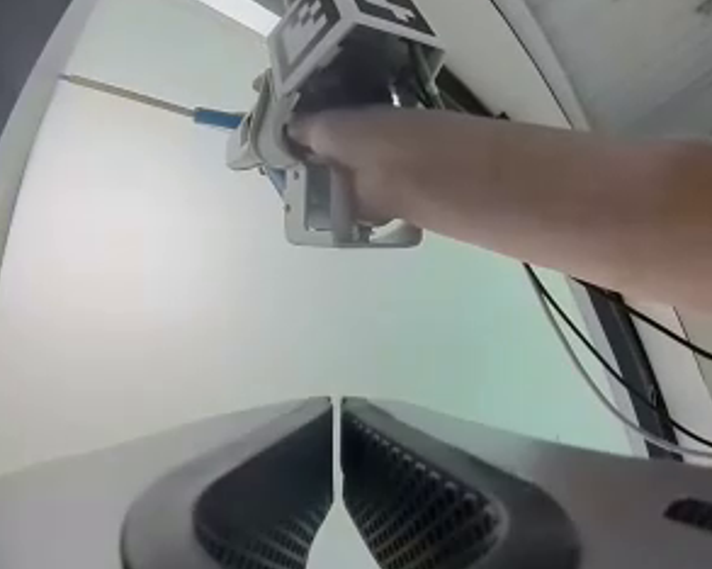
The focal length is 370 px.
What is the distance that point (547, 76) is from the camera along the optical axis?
62.13 inches

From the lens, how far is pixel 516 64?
135.8cm

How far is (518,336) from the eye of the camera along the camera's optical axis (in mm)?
718

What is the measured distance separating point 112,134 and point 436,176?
10.59 inches

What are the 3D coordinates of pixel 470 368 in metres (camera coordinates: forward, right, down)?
(0.529, 0.165, 0.124)

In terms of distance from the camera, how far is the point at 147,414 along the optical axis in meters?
0.21

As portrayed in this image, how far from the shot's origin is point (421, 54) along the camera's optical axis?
18.3 centimetres

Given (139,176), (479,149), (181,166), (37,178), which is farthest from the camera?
(181,166)

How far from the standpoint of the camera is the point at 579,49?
1.66 meters

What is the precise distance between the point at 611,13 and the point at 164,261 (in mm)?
2388

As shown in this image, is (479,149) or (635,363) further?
(635,363)

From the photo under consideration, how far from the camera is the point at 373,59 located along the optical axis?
0.20 meters

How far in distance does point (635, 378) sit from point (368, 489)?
1558mm

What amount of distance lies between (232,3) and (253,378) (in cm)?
84.3

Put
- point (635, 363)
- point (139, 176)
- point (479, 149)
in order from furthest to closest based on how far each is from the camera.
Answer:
point (635, 363) → point (139, 176) → point (479, 149)

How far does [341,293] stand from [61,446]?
0.923 ft

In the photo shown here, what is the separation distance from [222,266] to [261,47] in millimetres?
401

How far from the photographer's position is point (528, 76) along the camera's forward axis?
1437 millimetres

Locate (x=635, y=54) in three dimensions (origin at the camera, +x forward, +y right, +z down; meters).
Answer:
(1.744, 1.811, -1.367)

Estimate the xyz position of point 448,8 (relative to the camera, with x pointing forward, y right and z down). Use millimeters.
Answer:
(1051, 342, -949)

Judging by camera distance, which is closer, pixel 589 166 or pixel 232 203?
pixel 589 166

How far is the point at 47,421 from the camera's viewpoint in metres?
0.17

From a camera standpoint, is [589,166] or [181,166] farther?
[181,166]
